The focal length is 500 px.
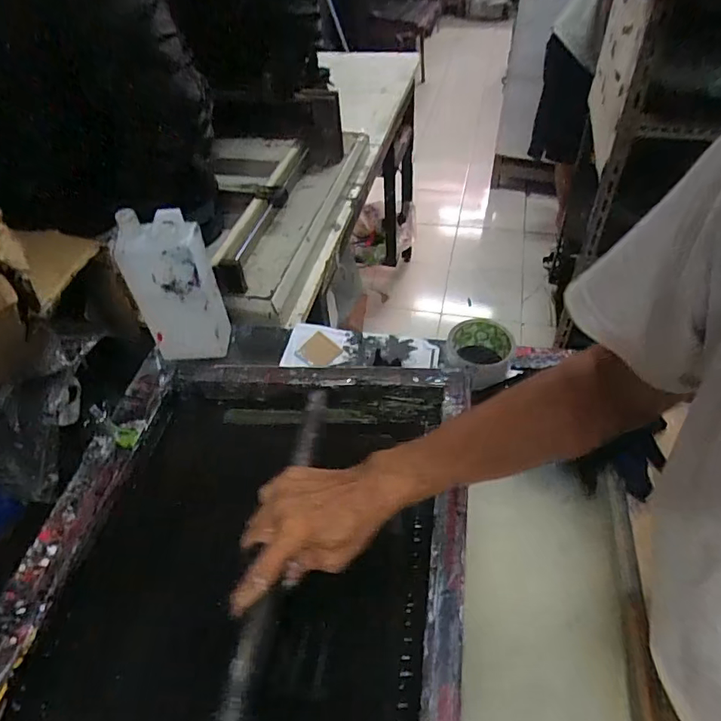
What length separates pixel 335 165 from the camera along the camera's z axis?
1092mm

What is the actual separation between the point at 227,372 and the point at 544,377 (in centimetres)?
38.4

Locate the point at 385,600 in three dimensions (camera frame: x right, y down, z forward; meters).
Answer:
(0.023, 0.216, 0.449)

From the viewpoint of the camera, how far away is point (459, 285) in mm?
2081

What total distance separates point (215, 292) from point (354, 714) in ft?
1.634

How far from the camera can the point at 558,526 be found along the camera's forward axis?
55.6 centimetres

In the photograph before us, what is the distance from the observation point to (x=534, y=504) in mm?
566

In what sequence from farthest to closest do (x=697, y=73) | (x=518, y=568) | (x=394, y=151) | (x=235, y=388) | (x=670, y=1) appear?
(x=394, y=151), (x=697, y=73), (x=670, y=1), (x=235, y=388), (x=518, y=568)

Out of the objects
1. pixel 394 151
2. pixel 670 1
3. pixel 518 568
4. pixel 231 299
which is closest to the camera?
pixel 518 568

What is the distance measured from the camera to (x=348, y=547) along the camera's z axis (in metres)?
0.399

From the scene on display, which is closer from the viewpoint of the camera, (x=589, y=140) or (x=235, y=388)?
(x=235, y=388)

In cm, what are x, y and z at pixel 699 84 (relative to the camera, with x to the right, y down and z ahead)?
(67.9, -55.3, 99.8)

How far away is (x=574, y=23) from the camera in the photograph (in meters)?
1.486

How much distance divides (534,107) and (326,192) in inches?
58.16

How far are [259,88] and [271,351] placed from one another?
532mm

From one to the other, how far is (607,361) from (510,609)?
283mm

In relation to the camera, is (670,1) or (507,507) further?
(670,1)

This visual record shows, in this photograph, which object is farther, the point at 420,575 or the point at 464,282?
the point at 464,282

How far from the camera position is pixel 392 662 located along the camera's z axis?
412 mm

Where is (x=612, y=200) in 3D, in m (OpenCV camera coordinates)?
(0.584, -0.372, 1.159)

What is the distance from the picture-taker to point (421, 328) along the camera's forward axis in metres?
2.011

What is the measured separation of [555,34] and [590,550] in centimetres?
159.1

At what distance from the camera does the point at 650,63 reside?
957 mm
